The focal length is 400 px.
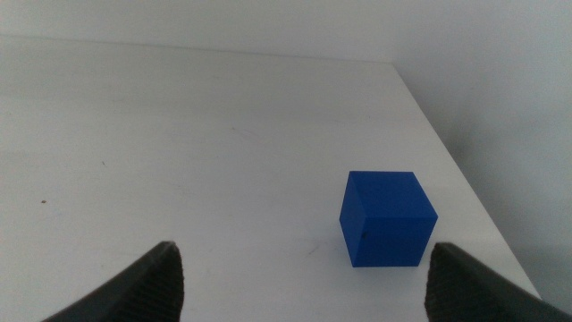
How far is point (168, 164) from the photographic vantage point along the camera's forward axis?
0.381 m

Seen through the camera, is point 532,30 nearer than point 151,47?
Yes

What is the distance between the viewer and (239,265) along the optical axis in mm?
294

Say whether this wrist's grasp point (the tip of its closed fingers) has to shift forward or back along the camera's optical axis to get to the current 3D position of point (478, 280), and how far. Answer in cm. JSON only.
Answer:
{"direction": "back", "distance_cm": 2.7}

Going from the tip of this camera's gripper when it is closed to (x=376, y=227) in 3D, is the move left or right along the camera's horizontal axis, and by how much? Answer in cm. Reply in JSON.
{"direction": "right", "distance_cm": 5.5}

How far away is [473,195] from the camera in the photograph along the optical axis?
15.29 inches

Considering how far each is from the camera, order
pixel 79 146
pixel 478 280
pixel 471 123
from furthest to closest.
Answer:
1. pixel 471 123
2. pixel 79 146
3. pixel 478 280

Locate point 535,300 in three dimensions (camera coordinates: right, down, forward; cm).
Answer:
(5.2, 2.9, 8.4)

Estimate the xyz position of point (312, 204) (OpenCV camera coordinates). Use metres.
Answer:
(0.023, 0.039, 0.355)

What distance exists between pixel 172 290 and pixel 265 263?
196mm

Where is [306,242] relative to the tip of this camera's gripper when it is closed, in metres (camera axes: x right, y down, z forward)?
(0.009, 0.033, 0.199)

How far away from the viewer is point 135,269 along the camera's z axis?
0.095 metres

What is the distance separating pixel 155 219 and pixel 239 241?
0.071 metres

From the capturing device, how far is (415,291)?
0.955 feet

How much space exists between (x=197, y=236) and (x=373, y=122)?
26.4cm

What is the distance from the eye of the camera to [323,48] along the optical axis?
2.038ft

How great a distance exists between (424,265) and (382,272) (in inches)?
1.41

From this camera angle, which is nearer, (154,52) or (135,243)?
(135,243)

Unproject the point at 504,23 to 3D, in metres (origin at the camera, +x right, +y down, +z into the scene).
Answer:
(0.301, -0.188, 0.561)

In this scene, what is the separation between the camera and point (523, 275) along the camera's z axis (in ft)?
1.003

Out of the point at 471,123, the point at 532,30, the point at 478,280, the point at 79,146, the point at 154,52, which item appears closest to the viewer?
the point at 478,280

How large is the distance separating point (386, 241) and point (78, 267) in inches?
8.43

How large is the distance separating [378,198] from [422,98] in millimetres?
446

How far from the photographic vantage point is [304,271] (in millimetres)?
295

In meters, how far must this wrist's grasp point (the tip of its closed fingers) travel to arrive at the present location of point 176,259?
0.038

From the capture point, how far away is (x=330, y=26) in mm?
602

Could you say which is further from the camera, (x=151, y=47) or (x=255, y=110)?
(x=151, y=47)
